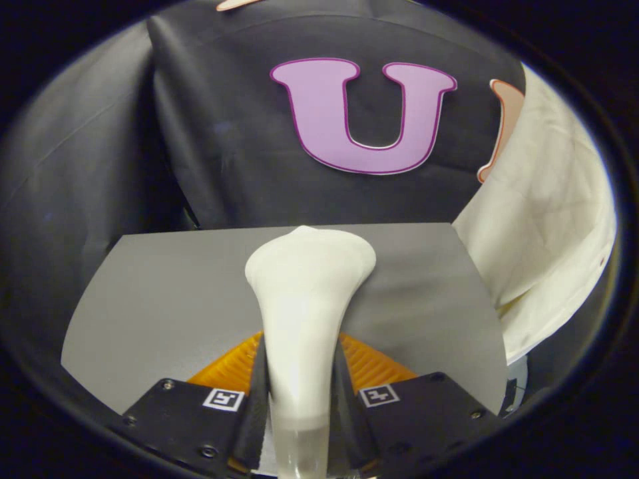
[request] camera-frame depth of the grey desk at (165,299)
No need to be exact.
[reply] 0.19 m
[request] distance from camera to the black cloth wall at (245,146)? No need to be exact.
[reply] 0.41 m
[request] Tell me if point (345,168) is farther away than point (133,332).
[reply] Yes
